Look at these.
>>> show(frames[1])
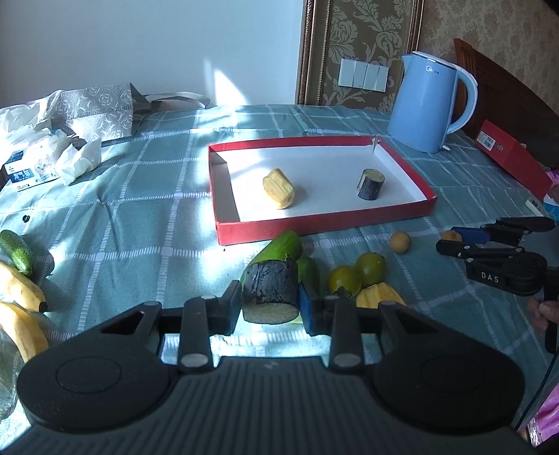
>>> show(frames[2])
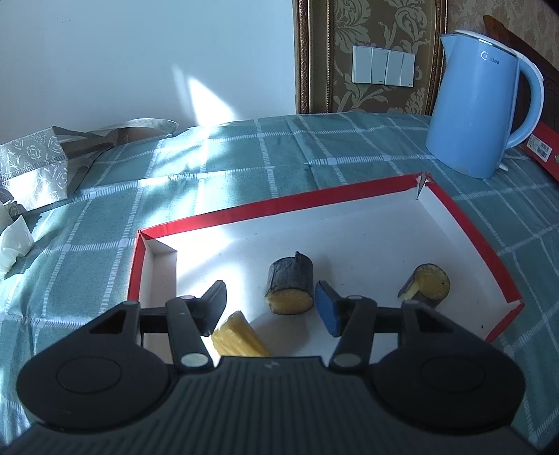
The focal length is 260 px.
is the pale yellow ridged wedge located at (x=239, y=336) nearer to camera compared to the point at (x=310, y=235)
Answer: Yes.
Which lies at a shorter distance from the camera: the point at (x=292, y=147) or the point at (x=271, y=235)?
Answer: The point at (x=271, y=235).
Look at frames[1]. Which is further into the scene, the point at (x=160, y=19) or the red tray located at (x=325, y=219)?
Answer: The point at (x=160, y=19).
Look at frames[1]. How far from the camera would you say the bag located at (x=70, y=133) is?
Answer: 41.6 cm.
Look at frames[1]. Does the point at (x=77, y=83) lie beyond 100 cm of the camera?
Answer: No.
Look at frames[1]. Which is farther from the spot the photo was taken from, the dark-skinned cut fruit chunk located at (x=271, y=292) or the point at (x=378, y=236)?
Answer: The point at (x=378, y=236).
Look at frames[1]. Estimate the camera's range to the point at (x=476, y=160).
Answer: 55.4 cm.
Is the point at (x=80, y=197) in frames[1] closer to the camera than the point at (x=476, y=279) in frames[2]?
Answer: No.
